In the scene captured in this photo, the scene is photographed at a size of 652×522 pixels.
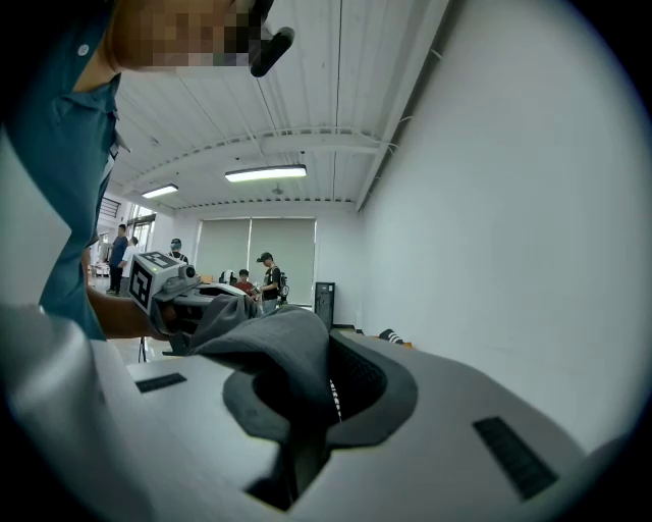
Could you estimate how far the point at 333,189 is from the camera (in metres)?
2.932

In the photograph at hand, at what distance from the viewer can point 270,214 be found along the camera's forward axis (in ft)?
11.542

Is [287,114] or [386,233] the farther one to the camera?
[386,233]

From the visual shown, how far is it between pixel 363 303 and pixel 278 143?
3034 millimetres

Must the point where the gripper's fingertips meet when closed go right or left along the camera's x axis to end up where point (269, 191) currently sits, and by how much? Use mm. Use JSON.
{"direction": "left", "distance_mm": 1255}

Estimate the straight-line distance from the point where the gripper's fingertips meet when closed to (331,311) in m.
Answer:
2.915

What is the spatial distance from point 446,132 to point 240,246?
418.2 centimetres

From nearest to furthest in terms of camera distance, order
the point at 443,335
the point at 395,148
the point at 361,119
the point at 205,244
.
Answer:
the point at 443,335, the point at 361,119, the point at 395,148, the point at 205,244

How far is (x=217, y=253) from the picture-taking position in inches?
138.82

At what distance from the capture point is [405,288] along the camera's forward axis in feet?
4.315

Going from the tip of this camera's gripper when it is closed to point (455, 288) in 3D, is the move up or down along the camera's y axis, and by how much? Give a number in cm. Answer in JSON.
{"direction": "down", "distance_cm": 13.2}

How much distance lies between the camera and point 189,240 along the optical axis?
3.395 meters

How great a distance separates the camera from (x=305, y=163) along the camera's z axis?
217.0 centimetres

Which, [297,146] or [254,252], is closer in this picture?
[297,146]

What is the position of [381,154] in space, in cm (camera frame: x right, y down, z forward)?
(63.5, -120.6, 159.9)

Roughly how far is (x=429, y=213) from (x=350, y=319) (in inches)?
111.51

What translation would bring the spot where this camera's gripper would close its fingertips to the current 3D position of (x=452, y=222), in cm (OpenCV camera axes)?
(73.8, -24.2, 64.3)

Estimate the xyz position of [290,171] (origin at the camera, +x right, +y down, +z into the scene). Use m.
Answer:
(-0.483, -1.062, 1.793)

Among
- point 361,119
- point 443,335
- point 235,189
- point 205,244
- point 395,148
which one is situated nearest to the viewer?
point 443,335

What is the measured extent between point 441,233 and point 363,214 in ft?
8.766

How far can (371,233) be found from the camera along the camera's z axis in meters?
2.678

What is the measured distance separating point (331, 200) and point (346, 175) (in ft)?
3.237

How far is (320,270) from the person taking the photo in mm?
3382

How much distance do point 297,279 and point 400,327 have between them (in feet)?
8.533

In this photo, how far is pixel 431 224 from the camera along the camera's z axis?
3.185 feet

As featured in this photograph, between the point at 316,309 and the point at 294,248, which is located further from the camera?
the point at 294,248

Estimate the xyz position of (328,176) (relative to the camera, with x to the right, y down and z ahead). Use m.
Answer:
(-0.002, -1.367, 2.520)
